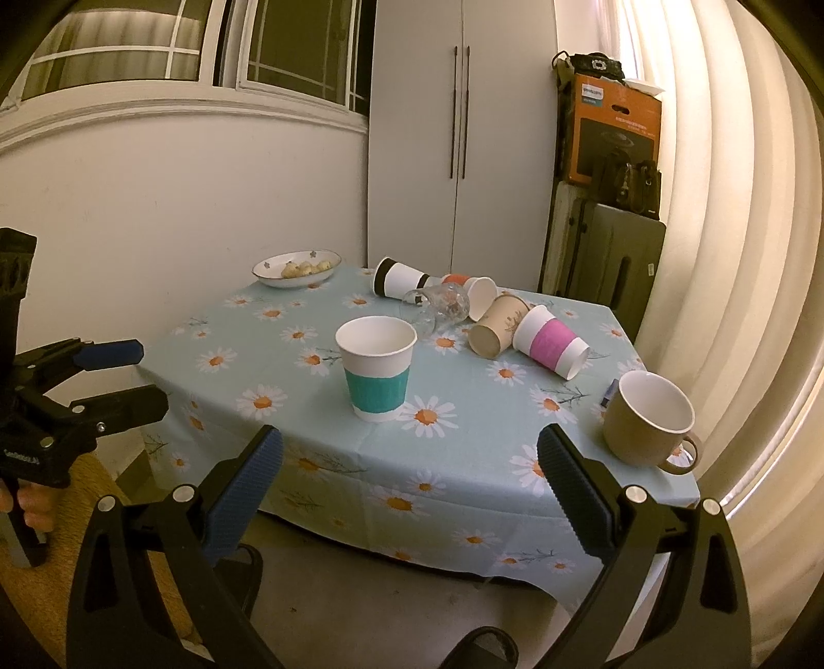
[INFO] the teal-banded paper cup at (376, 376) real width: 63 mm
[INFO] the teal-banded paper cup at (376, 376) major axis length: 98 mm
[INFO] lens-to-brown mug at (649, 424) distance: 214 mm
